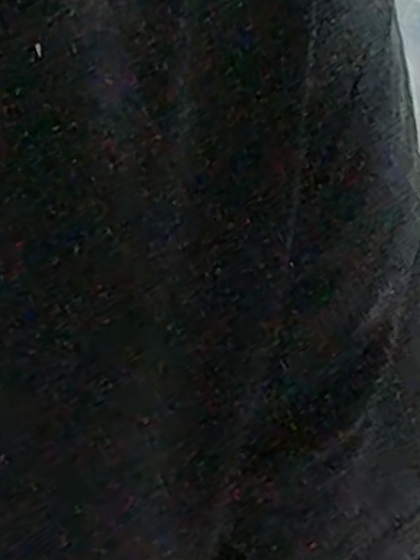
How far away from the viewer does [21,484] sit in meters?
0.342

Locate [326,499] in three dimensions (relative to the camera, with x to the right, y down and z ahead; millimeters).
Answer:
(44, 82, 315)

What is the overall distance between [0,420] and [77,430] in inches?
1.20

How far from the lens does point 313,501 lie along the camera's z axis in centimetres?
31.6

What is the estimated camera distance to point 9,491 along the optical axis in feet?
1.122

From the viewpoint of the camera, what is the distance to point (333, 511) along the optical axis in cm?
31.6

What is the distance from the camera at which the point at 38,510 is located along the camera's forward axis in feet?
1.125

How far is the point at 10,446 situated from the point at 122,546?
59 mm

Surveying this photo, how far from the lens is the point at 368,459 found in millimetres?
307

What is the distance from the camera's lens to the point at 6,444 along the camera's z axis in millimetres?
340

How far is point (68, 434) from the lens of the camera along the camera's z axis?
1.104 ft

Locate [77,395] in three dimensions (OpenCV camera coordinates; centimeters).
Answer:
(-5.1, 4.5, 33.4)

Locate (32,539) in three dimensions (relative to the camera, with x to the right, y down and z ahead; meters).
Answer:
(-0.069, 0.102, 0.345)

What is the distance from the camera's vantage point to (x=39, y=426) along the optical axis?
338 millimetres
